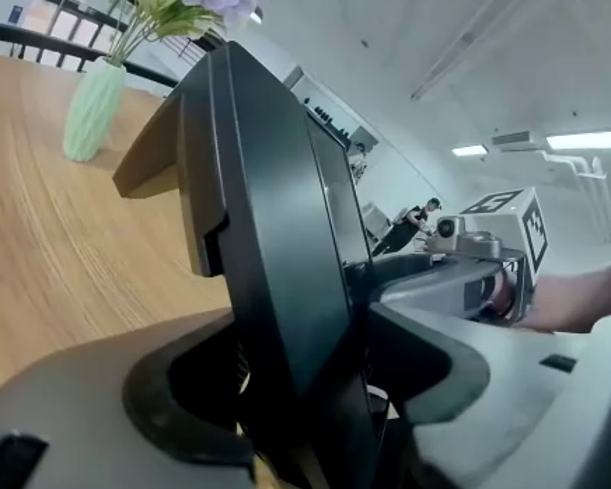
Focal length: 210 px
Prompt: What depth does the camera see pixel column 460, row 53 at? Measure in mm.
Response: 1794 mm.

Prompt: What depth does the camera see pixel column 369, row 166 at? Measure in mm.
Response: 4866 mm.

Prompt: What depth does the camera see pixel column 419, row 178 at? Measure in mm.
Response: 4655 mm.

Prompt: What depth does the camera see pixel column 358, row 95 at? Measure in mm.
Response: 4194 mm.

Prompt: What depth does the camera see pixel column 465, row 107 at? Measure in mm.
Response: 2818 mm.

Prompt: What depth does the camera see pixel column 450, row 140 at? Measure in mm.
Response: 4116 mm.

